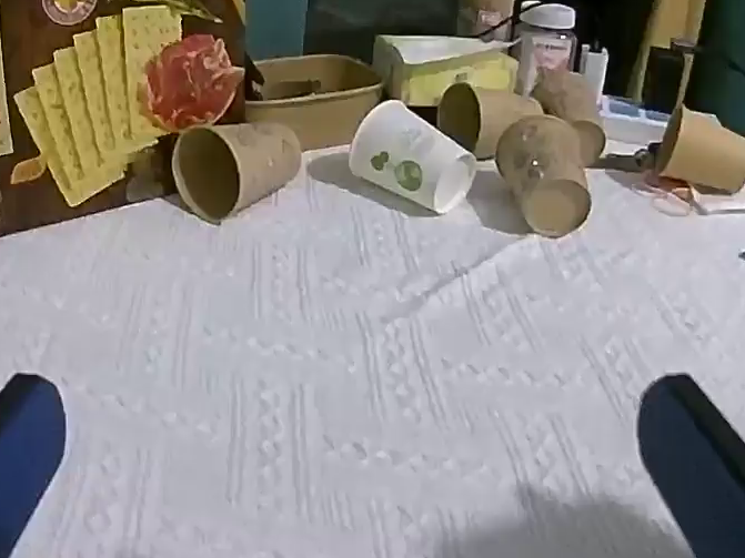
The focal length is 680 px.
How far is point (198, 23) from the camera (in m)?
0.51
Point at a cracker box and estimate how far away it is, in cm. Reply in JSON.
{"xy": [20, 43], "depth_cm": 42.6}
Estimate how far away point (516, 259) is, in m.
0.49
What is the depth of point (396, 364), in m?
0.38
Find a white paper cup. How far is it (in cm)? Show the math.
Position in the image: (402, 153)
Endpoints: (358, 130), (471, 181)
Size in pixels = √((471 - 358)² + (181 - 130)²) = 124 px
Actual size ≈ 10.0 cm
Depth = focal length · actual size / size in pixels = 680 · 10.0 / 124 = 54.8 cm
